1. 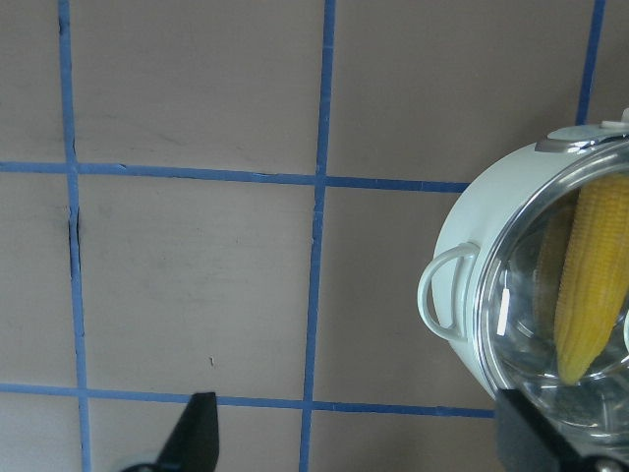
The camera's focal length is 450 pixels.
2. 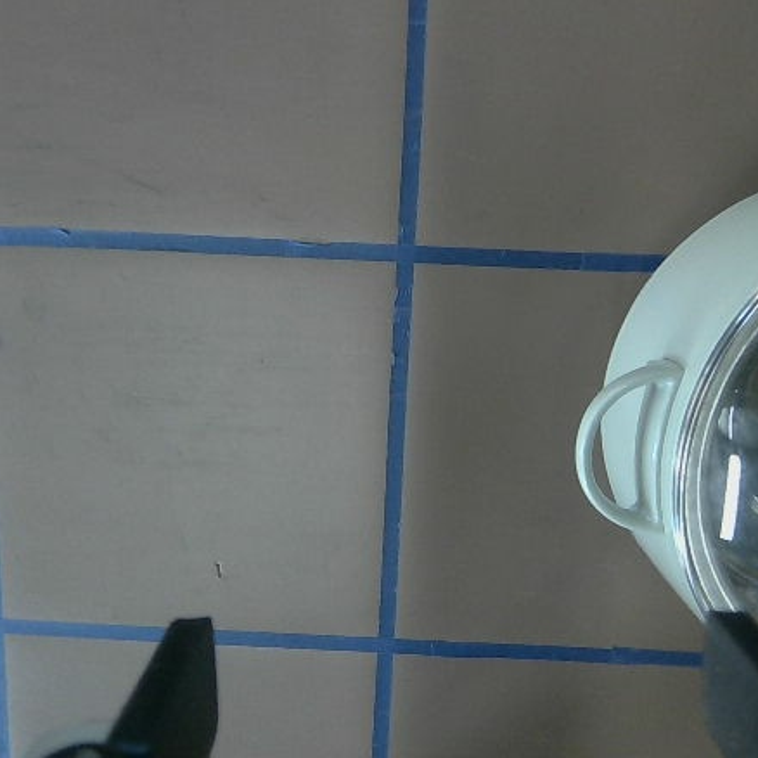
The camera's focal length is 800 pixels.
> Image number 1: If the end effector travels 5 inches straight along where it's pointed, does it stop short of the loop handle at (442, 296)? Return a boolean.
True
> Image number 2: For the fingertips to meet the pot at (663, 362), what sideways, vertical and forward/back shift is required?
4.1 inches to the right, then 1.2 inches up, then 7.2 inches forward
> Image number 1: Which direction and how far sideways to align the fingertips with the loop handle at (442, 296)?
3.5 inches to the right
